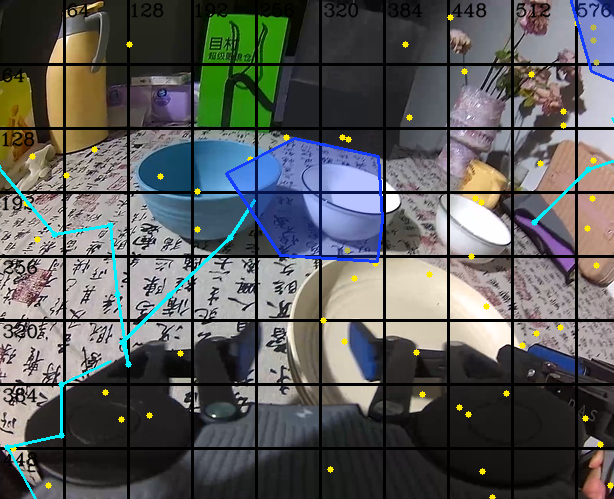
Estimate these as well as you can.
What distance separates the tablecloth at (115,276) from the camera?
about 22.7 cm
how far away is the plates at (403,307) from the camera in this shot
about 24.8 cm
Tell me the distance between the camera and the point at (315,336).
about 20.2 cm
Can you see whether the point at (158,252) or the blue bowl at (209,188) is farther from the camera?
the blue bowl at (209,188)
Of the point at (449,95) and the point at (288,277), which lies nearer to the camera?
the point at (288,277)
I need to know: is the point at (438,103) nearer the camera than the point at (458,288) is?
no
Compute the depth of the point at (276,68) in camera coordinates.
about 51.8 cm
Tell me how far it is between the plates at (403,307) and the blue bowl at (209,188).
about 26.6 cm
